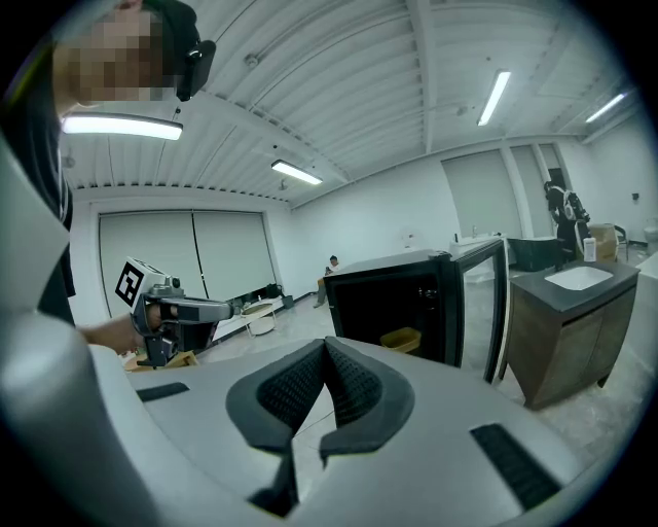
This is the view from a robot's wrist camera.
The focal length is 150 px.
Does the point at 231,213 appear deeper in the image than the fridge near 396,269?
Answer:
Yes.
